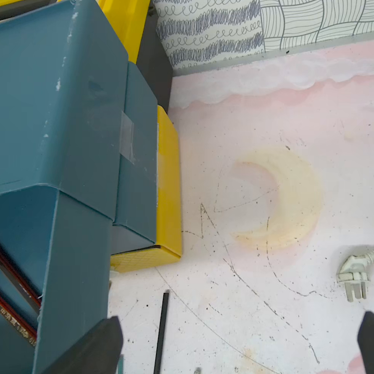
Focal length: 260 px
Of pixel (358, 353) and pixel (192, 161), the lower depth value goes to pixel (358, 353).
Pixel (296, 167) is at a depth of 358 mm.
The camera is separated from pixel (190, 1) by 441 mm.
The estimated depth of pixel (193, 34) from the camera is 492 mm.
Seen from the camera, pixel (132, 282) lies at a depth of 385 mm.
